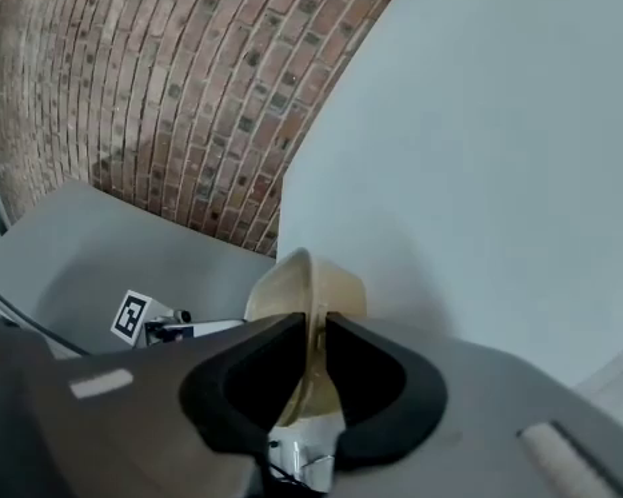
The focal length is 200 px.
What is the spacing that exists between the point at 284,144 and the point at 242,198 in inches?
9.50

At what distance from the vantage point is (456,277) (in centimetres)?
9.6

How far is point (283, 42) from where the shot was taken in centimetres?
33.4

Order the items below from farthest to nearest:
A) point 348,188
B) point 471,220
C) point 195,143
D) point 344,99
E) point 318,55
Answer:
point 195,143 → point 318,55 → point 344,99 → point 348,188 → point 471,220

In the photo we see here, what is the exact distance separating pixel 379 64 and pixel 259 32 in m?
0.342

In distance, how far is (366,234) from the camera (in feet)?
0.568

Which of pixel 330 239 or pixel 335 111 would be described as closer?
pixel 330 239

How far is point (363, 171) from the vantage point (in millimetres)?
202

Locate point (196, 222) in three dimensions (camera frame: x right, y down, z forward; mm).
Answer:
(-443, -92, 713)

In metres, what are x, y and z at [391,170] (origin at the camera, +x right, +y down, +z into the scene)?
(0.072, -0.069, 0.162)

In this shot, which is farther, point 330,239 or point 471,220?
point 330,239

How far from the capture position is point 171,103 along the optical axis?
15.99 inches

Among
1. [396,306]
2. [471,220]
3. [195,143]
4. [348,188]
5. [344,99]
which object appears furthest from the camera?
[195,143]

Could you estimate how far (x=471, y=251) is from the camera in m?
0.090

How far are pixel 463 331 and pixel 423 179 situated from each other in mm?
102

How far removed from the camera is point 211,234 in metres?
0.762

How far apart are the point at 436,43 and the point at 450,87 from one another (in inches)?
3.50

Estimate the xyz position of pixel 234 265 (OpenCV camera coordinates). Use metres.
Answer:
(-0.261, 0.059, 0.666)

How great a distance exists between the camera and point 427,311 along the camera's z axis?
10.6cm

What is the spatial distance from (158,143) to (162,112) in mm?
101

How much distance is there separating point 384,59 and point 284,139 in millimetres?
365

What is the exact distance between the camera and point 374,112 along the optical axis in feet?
0.697

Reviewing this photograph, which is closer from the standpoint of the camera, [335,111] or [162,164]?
[335,111]
